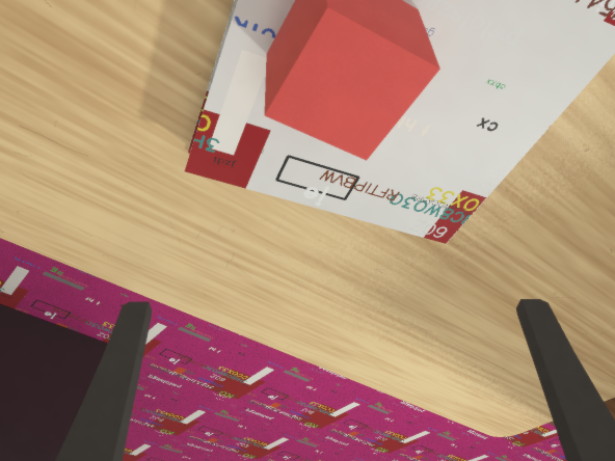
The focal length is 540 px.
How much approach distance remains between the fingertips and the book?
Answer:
83 millimeters.
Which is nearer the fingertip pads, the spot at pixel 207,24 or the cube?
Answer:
The cube.
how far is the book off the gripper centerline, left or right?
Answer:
44 millimeters right.
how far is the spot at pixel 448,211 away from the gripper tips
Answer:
110 millimeters.
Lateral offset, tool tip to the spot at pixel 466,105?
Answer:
52 millimeters right.
